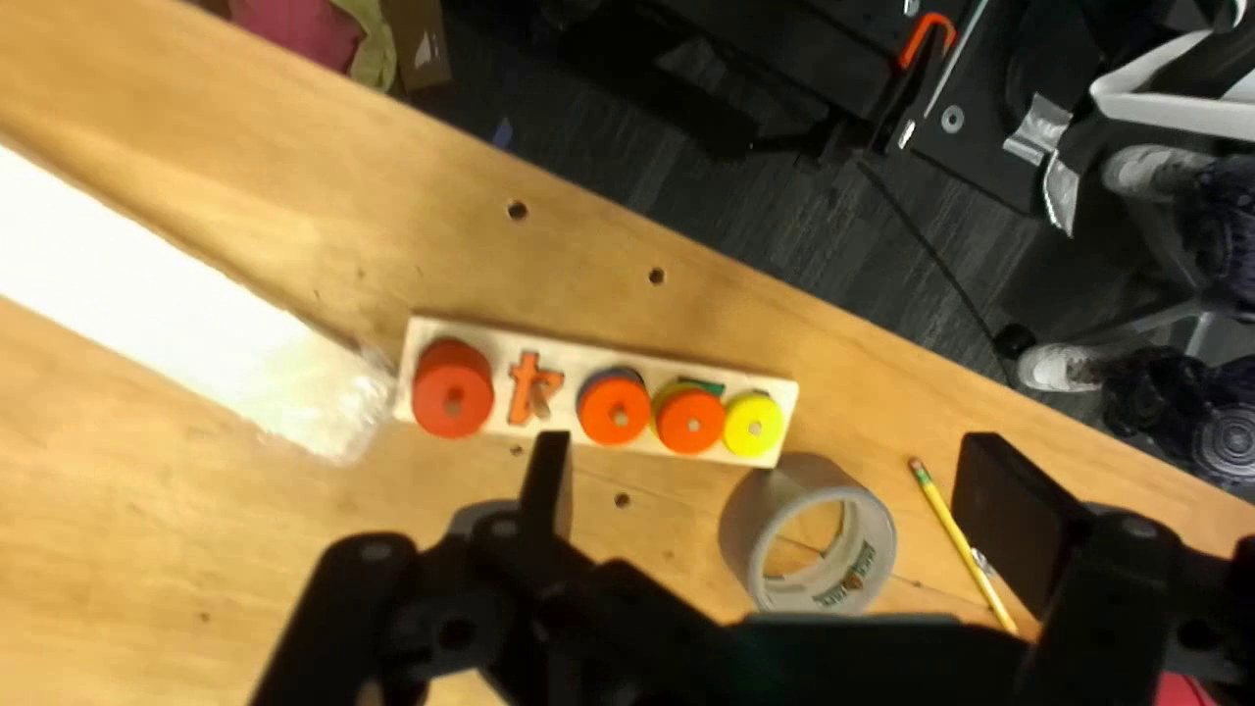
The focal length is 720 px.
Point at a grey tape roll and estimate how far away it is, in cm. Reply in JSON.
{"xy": [834, 586], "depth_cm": 43.4}
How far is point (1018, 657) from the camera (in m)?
0.088
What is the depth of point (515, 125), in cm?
119.8
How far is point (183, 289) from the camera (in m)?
0.309
